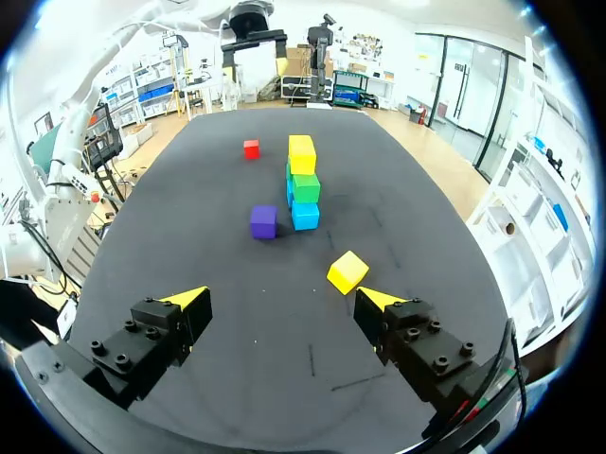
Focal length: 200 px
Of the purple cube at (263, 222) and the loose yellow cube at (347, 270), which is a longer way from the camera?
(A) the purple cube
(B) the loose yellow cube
(A)
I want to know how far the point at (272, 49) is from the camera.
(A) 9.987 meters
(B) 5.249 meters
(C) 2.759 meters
(C)
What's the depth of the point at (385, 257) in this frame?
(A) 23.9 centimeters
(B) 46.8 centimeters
(A)
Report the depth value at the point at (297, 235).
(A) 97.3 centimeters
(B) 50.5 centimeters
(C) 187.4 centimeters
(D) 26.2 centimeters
(D)
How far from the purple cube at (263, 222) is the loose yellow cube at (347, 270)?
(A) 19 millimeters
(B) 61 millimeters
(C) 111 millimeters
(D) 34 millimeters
(C)
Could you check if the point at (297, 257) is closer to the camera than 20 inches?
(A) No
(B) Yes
(B)
